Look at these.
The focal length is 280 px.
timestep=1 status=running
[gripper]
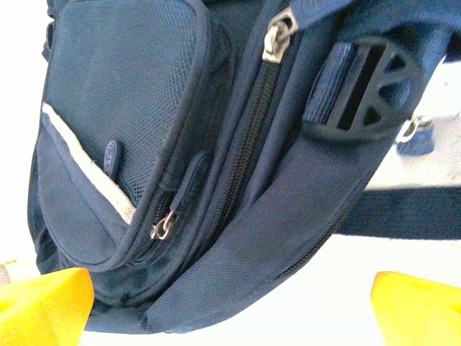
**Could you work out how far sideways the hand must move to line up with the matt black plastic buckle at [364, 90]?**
Right: 4 cm.

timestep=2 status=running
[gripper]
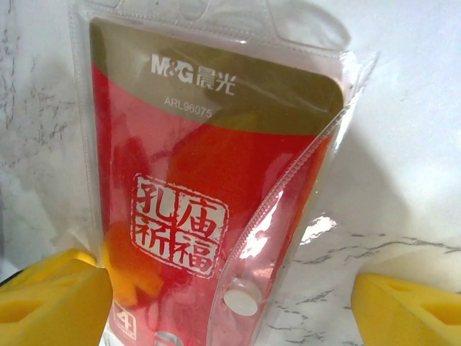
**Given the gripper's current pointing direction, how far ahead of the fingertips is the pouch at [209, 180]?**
1 cm.

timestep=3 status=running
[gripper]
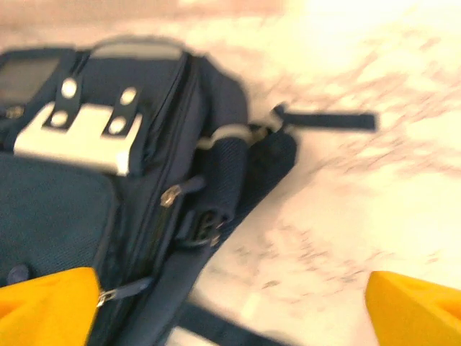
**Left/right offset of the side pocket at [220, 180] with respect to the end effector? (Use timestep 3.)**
Left: 1 cm.

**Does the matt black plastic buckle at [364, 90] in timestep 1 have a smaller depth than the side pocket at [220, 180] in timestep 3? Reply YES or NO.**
YES.

